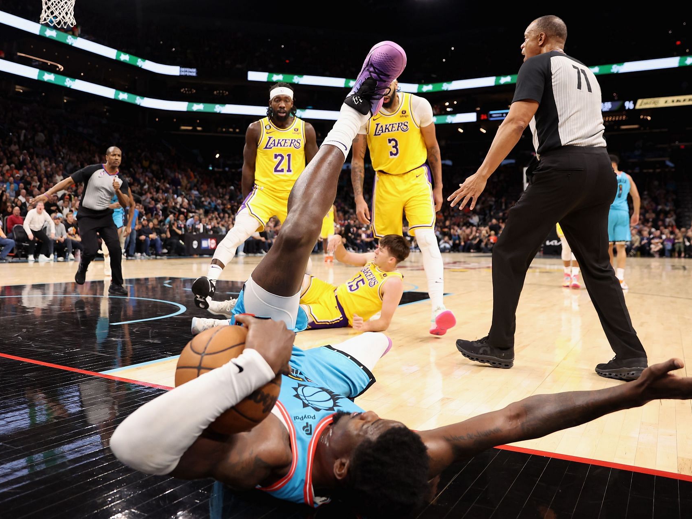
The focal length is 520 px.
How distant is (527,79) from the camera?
9.64ft

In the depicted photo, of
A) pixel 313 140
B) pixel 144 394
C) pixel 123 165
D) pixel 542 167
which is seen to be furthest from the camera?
pixel 123 165

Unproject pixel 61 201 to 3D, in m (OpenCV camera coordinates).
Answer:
(-7.71, -1.57, 14.31)

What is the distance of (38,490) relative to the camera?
5.25 feet

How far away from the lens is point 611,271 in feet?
9.91

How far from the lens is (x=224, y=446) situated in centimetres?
132

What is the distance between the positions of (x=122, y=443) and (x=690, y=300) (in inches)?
285

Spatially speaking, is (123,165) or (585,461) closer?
(585,461)

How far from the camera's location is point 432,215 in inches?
172

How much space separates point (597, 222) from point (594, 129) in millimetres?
547

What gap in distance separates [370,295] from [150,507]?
2920 millimetres

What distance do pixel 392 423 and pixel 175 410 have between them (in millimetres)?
568

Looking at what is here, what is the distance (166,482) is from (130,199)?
5.92m

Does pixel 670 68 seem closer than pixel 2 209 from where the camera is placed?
No

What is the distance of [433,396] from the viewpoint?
2.59 metres

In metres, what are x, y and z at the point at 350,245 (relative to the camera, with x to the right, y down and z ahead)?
(0.21, -0.58, 21.95)

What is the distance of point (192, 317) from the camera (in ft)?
15.9

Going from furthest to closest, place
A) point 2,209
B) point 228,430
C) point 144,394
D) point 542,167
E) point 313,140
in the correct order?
point 2,209 → point 313,140 → point 542,167 → point 144,394 → point 228,430

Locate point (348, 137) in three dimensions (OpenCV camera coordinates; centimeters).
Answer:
(1, -54, 232)

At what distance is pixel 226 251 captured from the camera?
4945 millimetres

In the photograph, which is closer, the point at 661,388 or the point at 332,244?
the point at 661,388

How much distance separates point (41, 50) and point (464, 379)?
26.8 metres

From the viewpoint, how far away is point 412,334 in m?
4.24
